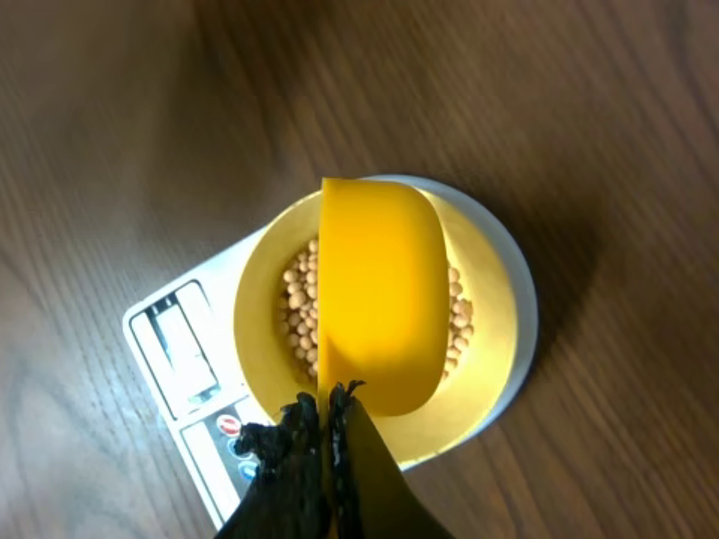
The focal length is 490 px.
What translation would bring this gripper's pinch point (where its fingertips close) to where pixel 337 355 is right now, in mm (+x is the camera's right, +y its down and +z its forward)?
(5, -15, 13)

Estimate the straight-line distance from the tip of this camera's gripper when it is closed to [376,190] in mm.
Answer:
64

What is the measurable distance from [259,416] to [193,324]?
0.065 metres

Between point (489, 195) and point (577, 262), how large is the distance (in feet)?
0.198

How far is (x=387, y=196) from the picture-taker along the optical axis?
4.91 inches

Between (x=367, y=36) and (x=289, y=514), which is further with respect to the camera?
(x=367, y=36)

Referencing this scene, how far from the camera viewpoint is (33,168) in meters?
0.307

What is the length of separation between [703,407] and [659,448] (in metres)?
0.031

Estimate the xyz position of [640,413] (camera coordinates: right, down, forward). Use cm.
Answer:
(14.8, 7.7, 27.4)

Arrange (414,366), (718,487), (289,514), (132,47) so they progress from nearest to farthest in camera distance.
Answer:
1. (289,514)
2. (414,366)
3. (718,487)
4. (132,47)

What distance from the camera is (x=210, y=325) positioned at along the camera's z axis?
0.892 feet

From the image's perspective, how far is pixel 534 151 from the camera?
0.934ft

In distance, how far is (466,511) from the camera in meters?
0.278

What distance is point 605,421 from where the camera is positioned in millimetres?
275

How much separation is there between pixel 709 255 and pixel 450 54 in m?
0.178

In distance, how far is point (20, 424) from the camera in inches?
11.79

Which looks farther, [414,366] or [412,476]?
[412,476]

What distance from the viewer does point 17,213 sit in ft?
1.006

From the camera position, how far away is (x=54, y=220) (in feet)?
0.999

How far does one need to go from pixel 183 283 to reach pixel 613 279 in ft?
0.787

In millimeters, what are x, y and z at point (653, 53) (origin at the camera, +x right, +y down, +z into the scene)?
(161, -119, 283)

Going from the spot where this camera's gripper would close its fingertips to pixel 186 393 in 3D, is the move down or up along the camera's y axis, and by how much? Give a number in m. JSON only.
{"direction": "down", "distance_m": 0.038}

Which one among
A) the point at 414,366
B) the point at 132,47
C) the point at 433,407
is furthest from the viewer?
the point at 132,47

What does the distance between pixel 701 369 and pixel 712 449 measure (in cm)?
4.2

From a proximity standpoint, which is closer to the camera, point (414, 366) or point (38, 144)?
point (414, 366)

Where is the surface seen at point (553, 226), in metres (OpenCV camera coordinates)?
(0.107, -0.024, 0.282)

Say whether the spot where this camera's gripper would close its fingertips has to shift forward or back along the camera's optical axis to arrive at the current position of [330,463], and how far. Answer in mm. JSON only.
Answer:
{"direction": "back", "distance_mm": 20}
